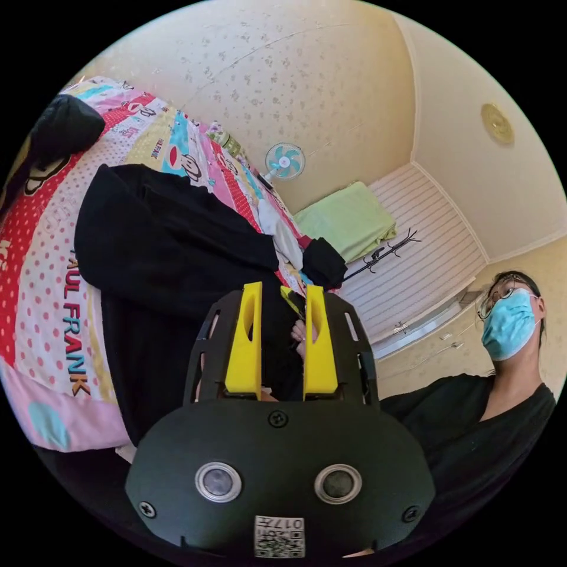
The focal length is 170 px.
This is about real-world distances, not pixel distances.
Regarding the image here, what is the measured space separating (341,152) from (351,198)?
745mm

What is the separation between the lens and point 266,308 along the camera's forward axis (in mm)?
407

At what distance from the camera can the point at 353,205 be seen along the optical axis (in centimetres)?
219.3

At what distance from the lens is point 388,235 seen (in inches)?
86.95

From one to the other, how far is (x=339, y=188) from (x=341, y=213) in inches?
19.39

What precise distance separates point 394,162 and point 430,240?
57.54 inches

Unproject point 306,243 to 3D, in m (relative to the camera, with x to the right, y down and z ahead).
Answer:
(0.132, -0.291, 1.030)

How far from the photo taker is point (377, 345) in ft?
6.301

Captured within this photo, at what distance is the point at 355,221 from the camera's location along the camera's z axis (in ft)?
7.091

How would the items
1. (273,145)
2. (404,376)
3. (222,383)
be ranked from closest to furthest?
(222,383)
(404,376)
(273,145)

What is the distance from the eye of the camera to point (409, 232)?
2.079 metres

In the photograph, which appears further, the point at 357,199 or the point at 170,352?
the point at 357,199

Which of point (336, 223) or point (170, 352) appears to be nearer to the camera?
point (170, 352)

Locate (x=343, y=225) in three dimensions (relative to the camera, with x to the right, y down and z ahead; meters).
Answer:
(0.836, -0.915, 2.213)

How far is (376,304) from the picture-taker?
231.0cm

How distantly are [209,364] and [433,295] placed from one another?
284.2 centimetres

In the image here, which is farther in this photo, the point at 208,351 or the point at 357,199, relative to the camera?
the point at 357,199

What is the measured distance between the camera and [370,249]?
2281mm

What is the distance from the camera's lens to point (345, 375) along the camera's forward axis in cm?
6.5

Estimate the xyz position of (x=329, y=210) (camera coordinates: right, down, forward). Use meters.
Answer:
(0.660, -1.178, 2.296)

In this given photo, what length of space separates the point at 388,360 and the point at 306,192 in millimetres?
2401

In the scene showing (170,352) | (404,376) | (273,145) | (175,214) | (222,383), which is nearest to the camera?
(222,383)

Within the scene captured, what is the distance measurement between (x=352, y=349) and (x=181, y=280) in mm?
270
